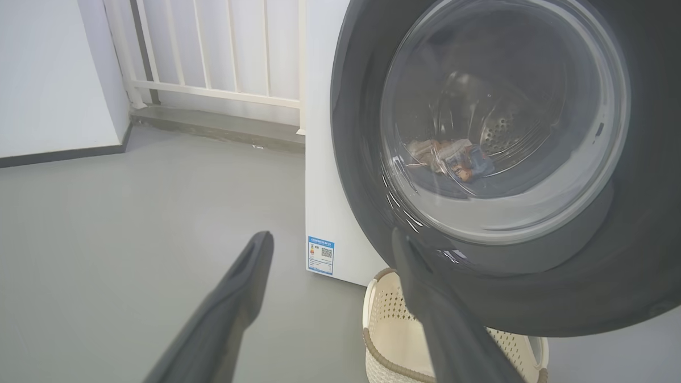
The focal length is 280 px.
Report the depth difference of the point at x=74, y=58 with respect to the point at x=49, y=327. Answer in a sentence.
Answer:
It's 54.4 centimeters deeper.
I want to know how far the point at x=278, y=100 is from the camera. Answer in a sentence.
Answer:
I'd estimate 136.3 centimeters.
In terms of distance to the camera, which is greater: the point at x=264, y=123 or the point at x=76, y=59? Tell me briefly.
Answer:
The point at x=264, y=123, I'd say.
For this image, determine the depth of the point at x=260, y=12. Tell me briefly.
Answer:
Depth: 121.7 centimeters.
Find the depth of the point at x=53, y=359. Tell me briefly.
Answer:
44.2 centimeters, roughly.
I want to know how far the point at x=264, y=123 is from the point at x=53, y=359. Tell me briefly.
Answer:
Roughly 121.5 centimeters in a straight line.
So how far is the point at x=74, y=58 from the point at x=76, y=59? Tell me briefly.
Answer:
~0.6 centimeters
